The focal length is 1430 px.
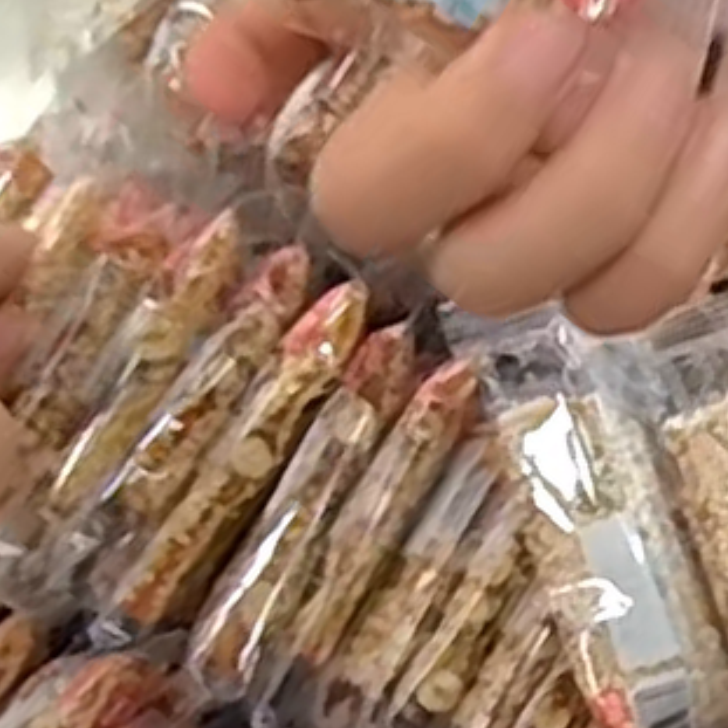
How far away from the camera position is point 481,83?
0.198 m

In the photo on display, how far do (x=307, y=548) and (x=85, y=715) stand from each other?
0.057 m

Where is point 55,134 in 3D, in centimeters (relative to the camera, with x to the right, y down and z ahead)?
(-7.8, -5.8, 37.3)

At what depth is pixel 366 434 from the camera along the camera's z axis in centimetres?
30.9

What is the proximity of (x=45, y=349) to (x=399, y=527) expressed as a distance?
0.084m

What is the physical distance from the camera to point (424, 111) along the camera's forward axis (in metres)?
0.197

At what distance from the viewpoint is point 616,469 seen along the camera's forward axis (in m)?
0.284

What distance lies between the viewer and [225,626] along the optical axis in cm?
29.2

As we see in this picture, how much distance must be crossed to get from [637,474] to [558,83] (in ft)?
0.349

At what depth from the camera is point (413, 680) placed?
294mm

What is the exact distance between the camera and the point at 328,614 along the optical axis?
297 mm

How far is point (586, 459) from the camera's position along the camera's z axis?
284 millimetres

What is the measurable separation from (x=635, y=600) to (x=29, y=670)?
0.145m

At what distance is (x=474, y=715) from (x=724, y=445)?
75 mm

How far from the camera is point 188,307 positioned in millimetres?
310

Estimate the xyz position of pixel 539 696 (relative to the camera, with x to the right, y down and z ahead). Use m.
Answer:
(0.036, 0.069, 0.289)

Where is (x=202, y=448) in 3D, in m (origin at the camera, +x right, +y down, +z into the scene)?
(-0.034, 0.018, 0.308)

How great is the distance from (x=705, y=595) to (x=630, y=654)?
0.020 meters
